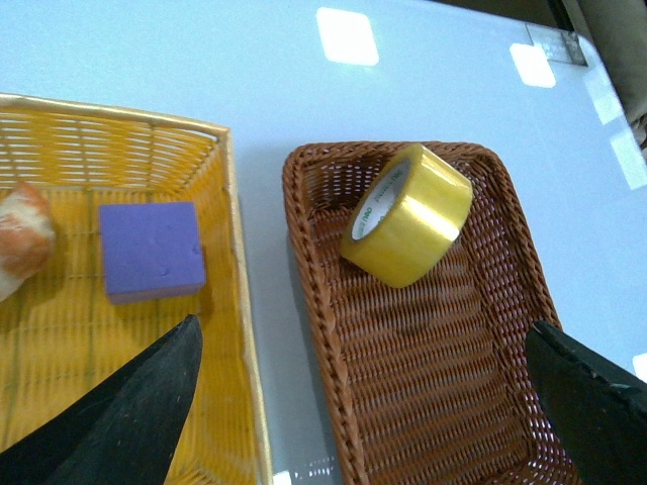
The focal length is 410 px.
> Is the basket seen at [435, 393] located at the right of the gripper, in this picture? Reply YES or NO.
YES
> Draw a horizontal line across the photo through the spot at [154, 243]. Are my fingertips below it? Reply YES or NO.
YES.
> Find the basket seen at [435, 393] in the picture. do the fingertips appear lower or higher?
In the picture, the fingertips appear higher than the basket seen at [435, 393].
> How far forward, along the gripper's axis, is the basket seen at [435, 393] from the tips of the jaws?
The forward offset of the basket seen at [435, 393] from the gripper's fingertips along the approach axis is 7.0 in.
